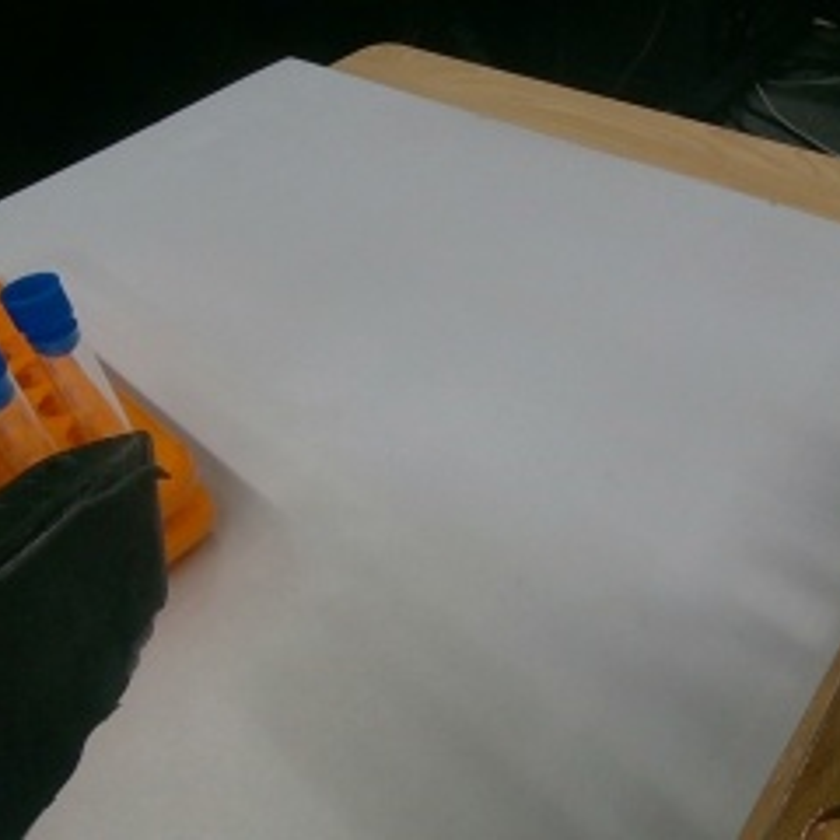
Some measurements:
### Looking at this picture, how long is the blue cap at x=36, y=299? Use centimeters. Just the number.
2.2

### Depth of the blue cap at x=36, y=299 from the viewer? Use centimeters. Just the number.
20.2

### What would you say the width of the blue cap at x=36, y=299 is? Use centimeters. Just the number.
1.4

